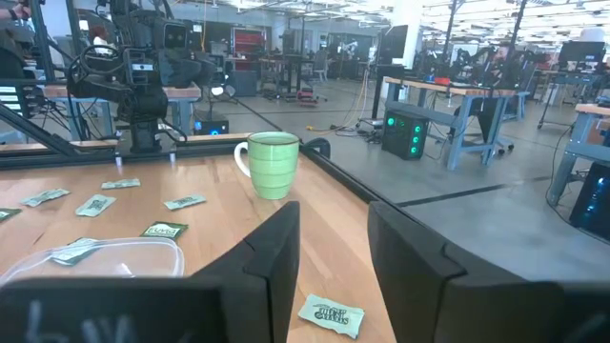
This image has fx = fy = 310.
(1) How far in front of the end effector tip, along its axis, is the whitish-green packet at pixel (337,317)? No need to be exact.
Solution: Looks like 0.14 meters.
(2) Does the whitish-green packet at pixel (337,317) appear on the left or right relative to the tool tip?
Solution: Should be right.
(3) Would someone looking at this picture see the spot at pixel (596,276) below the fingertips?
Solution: Yes.
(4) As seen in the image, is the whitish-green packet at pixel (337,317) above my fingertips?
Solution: No.
